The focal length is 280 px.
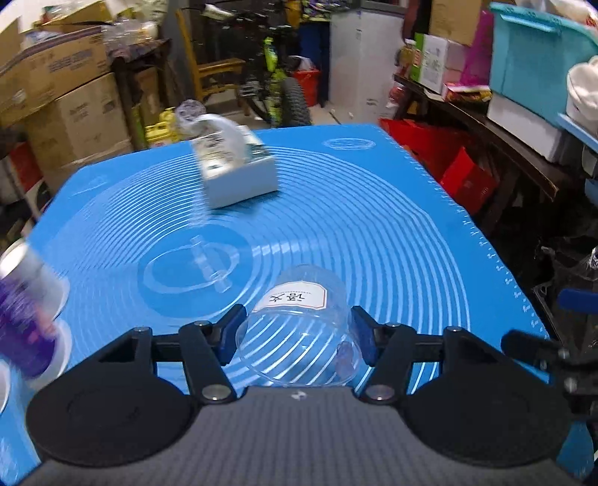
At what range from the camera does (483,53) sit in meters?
0.550

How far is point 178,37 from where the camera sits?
1.419m

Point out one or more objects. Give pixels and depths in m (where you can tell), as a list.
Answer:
- blue mat (374, 224): 0.310 m
- white tissue box (236, 165): 0.314 m
- clear plastic cup (299, 322)

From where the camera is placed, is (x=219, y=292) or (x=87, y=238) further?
(x=87, y=238)

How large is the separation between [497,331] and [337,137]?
1.364 ft

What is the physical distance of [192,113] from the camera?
1588 mm

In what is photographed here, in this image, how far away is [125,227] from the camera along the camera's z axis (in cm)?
31.7

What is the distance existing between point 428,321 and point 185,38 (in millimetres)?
2077

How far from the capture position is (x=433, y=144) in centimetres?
93.3

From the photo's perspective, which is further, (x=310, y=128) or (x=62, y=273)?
(x=310, y=128)

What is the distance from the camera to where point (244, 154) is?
1.039 ft

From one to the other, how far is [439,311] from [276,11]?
159.7 cm

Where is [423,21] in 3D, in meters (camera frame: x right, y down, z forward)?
(0.521, -0.934, 0.804)

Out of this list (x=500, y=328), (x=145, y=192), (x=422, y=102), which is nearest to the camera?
(x=500, y=328)

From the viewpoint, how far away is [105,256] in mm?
280

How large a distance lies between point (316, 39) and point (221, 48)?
1275 mm

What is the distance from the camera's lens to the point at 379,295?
0.790ft

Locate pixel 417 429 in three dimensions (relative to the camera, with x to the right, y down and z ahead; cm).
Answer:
(2.4, 3.8, 4.4)
